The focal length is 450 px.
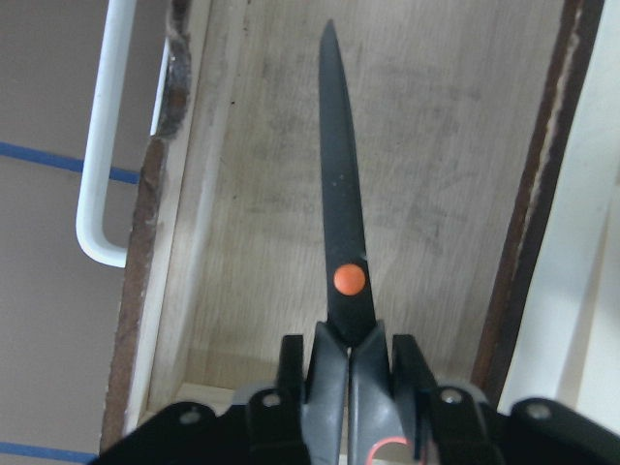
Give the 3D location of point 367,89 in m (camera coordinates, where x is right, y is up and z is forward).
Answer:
(0.028, 0.075, 0.238)

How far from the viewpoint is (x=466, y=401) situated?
113 mm

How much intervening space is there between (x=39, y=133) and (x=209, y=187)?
20.8cm

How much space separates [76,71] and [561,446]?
0.383 meters

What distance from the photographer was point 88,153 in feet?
0.665

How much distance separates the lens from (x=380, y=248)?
0.244 meters

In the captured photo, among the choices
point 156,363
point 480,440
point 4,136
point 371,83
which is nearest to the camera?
point 480,440

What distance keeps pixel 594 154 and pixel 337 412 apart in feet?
0.637

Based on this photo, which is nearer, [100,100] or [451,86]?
[100,100]

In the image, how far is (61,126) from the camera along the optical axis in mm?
345

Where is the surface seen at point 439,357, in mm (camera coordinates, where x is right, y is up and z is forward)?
(72, -73, 257)

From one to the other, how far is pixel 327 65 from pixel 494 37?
14.2 cm

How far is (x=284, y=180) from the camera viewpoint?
0.785 ft

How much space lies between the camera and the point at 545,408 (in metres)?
0.105

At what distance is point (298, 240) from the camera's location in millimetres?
242

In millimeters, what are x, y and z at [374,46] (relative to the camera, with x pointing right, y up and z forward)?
(32, 97, 237)

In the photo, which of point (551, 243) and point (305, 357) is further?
point (551, 243)

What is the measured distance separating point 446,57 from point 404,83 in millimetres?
27

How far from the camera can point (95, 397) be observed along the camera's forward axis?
361mm

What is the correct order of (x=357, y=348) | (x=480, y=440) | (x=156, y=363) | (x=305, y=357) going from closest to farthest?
(x=480, y=440) → (x=357, y=348) → (x=305, y=357) → (x=156, y=363)

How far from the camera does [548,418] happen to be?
10.2cm

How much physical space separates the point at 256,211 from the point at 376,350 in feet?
0.407

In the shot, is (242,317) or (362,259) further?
(242,317)
